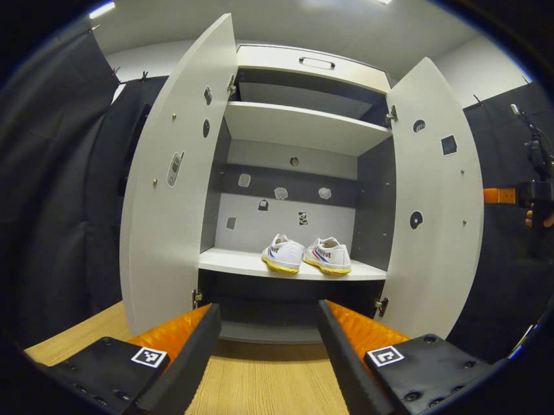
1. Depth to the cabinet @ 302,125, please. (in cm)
Roughly 57.6 cm
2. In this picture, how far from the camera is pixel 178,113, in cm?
Roughly 23.2 cm
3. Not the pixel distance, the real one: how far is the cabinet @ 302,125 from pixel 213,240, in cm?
Roughly 52.2 cm
